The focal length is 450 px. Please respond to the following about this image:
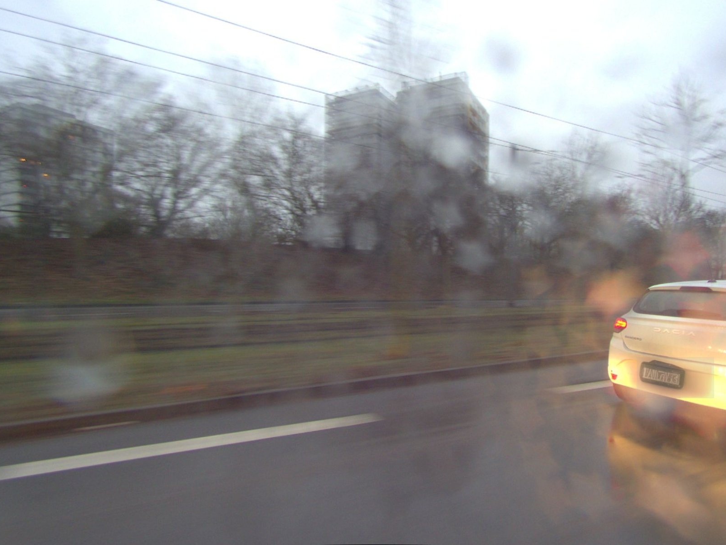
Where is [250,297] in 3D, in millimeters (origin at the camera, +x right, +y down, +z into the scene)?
(-6171, 1326, 24771)

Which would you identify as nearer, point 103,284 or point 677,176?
point 677,176

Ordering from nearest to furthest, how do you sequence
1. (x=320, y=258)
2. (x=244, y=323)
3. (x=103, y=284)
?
(x=244, y=323), (x=103, y=284), (x=320, y=258)

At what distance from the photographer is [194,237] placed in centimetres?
3192

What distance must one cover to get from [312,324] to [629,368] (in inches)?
326

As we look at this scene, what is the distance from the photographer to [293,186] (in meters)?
29.5

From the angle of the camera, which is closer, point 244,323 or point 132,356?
point 132,356

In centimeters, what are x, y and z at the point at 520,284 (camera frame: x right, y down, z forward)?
(1473, 112, 4114)

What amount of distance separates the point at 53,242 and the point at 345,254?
63.5 feet

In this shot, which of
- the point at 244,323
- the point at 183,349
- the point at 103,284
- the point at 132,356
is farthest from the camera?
the point at 103,284

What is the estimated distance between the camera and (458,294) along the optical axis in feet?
108

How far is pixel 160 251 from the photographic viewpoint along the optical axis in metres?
28.3

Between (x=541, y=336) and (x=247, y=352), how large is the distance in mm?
6422

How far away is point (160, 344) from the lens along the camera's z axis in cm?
817

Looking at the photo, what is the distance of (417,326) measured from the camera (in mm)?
11418

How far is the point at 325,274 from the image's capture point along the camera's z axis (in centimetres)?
3191

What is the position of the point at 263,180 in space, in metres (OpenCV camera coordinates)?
(-6.89, -6.15, 31.45)

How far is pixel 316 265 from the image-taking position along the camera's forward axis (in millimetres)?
33173

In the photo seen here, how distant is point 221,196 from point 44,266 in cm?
1123

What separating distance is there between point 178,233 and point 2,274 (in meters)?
8.91

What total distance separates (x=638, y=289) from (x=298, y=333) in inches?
269

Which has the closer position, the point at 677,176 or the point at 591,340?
the point at 591,340

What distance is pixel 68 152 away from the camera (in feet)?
80.8
